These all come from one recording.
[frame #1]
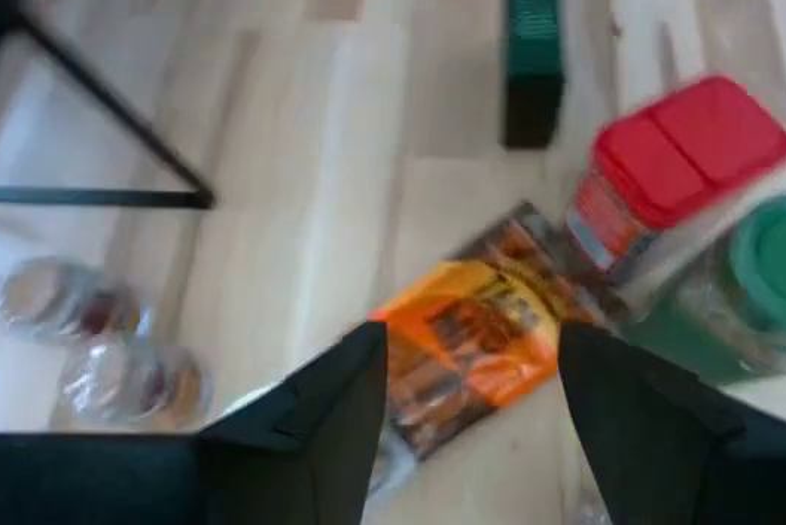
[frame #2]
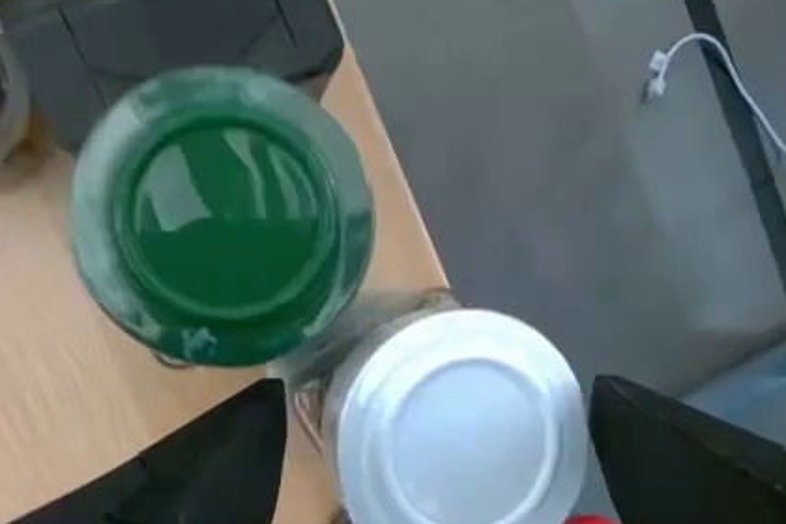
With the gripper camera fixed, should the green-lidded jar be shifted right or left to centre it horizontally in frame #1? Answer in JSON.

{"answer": "left"}

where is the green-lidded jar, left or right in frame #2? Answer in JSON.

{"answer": "left"}

